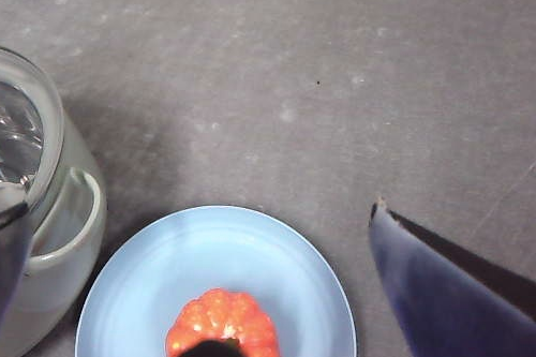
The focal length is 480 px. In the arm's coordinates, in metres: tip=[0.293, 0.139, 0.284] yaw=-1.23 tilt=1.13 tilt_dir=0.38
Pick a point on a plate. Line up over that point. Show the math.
Plate: at (130, 296)
Going straight down, the gripper lands: below the picture
Error right in the picture ≈ -0.077 m
Error up in the picture ≈ 0.093 m
Picture right, in the arm's axes = (cos(yaw), sin(yaw)) = (cos(-1.23), sin(-1.23)) = (0.334, -0.942)
Picture up, in the arm's axes = (-sin(yaw), cos(yaw)) = (0.942, 0.334)
Move = error right × picture right + error up × picture up = -0.077 × (0.334, -0.942) + 0.093 × (0.942, 0.334) = (0.062, 0.104) m
New position = tip + move = (0.293, 0.139) + (0.062, 0.104) = (0.355, 0.243) m
Length of the move = √(0.062² + 0.104²) = 0.121 m
Already lined up (within 0.02 m)? 0.121 ≥ 0.02, so no
